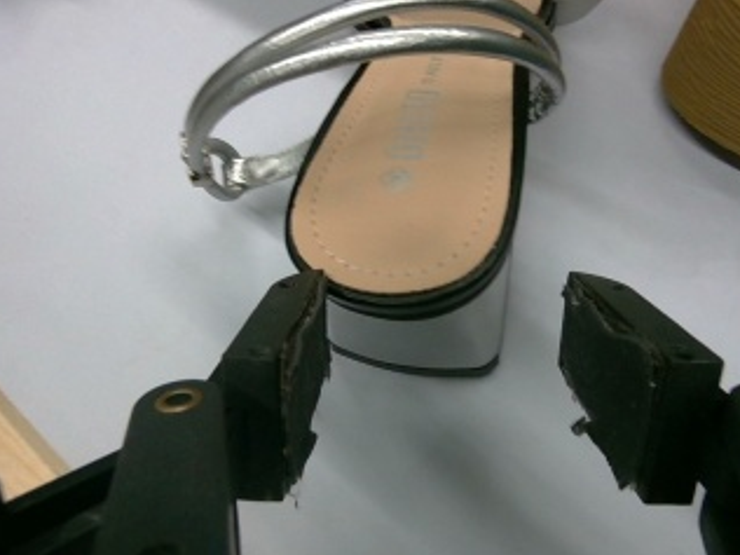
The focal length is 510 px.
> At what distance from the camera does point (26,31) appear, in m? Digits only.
0.241
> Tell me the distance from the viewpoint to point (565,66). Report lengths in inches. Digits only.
8.0
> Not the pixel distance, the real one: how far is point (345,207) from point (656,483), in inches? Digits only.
3.4
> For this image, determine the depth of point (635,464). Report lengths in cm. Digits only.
7.0
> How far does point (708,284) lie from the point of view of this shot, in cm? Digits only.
15.2
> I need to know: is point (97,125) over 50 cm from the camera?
No
